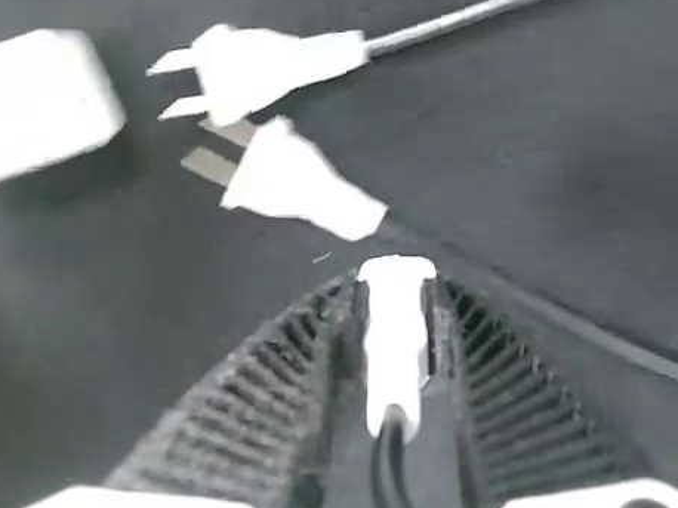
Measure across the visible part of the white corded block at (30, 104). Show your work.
Physical span ≈ 3.1 cm
Endpoints: (9, 41), (50, 163)
Span in pixels = √((50 - 9)² + (163 - 41)²) = 129 px
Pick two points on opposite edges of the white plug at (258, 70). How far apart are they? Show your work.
Physical span ≈ 2.0 cm
Endpoints: (240, 30), (272, 101)
Span in pixels = √((272 - 240)² + (101 - 30)²) = 78 px
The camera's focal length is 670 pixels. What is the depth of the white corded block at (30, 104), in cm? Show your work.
Depth = focal length × physical span / span in pixels = 670 × 3.1 / 129 = 16.1 cm
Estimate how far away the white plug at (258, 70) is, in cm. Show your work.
Depth = focal length × physical span / span in pixels = 670 × 2.0 / 78 = 17.2 cm
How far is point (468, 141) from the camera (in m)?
0.185
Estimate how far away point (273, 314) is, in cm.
19.9
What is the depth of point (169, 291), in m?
0.200
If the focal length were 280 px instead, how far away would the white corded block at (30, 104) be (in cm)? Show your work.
Depth = focal length × physical span / span in pixels = 280 × 3.1 / 129 = 6.7 cm
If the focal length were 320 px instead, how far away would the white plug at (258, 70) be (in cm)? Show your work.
Depth = focal length × physical span / span in pixels = 320 × 2.0 / 78 = 8.2 cm
